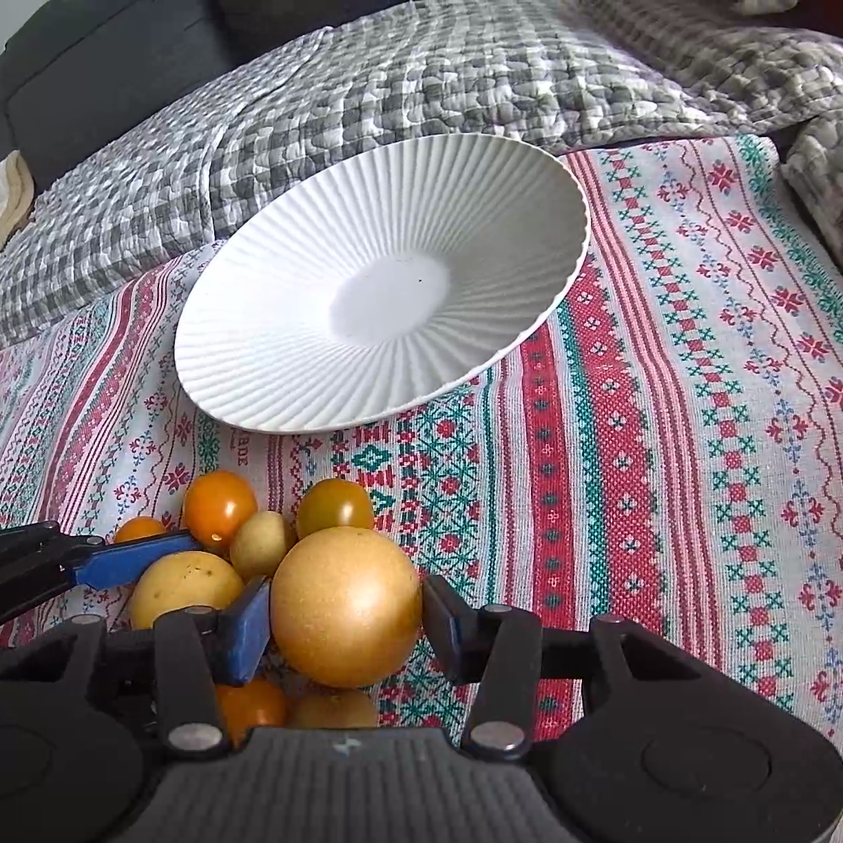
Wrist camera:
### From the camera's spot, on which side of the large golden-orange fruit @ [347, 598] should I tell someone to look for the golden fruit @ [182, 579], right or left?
left

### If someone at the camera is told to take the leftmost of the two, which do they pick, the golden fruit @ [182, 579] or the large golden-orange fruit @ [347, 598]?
the golden fruit

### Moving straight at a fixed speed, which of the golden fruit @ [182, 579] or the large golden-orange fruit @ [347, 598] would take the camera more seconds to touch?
the golden fruit

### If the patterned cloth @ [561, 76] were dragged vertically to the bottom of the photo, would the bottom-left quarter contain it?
no

